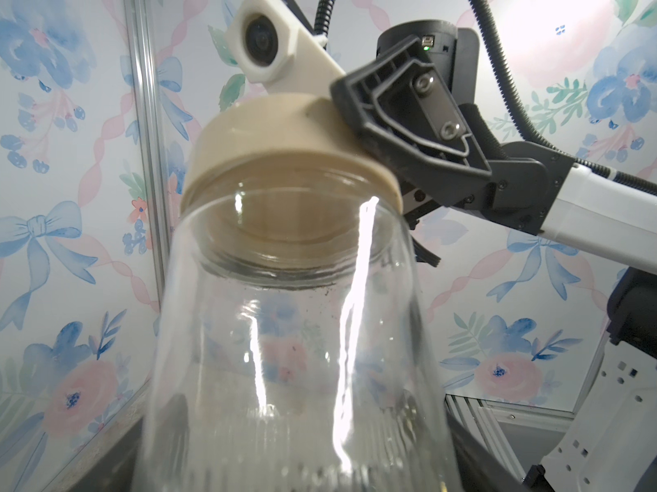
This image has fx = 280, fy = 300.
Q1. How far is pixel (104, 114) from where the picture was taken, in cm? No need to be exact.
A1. Approximately 50 cm.

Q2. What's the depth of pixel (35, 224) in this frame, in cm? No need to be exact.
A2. Approximately 40 cm.

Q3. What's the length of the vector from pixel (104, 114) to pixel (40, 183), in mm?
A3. Approximately 174 mm.

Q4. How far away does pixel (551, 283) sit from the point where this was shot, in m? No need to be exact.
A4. Approximately 0.61 m.

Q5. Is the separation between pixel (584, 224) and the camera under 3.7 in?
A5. Nope.

